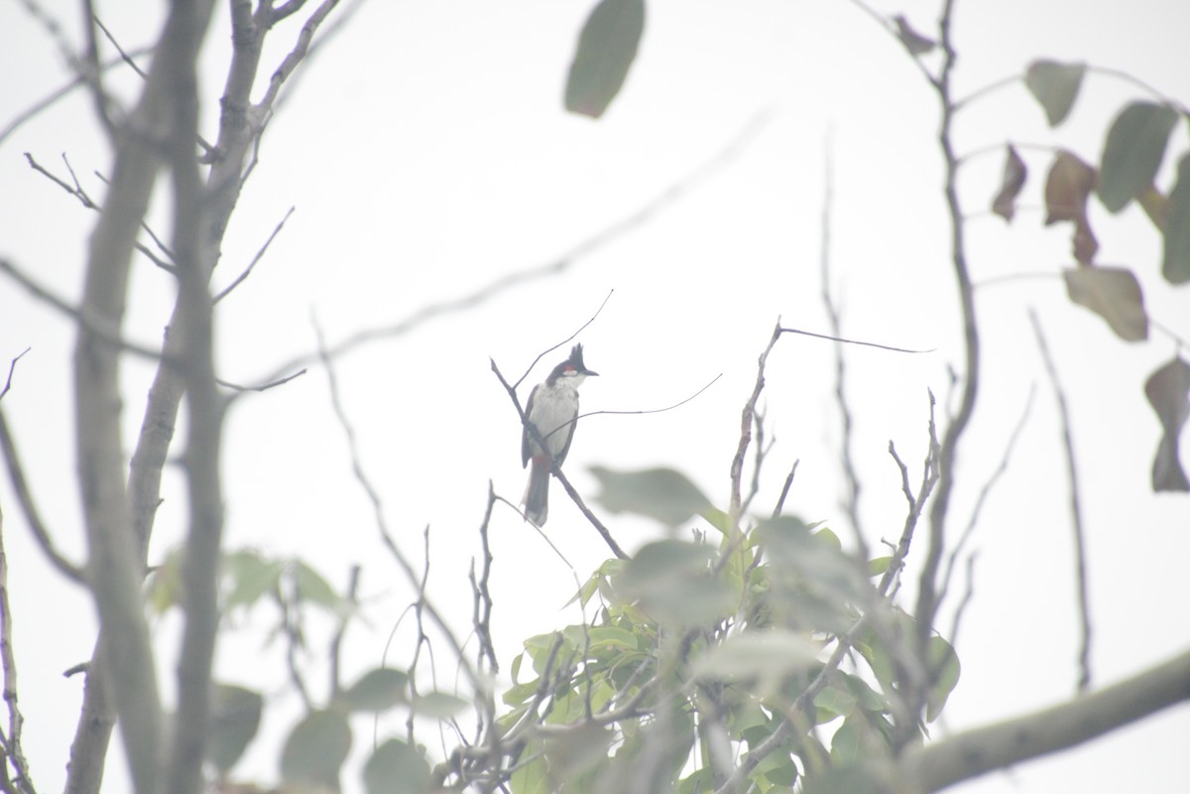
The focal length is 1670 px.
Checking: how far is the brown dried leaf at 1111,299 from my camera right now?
Roughly 152.5 cm

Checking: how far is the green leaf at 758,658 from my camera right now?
Roughly 146.6 cm

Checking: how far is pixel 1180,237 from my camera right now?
Roughly 155.3 cm

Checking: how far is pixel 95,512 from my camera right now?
Roughly 148.0 cm

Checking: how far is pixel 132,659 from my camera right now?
Roughly 147.8 cm

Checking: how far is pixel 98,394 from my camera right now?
Roughly 148.3 cm

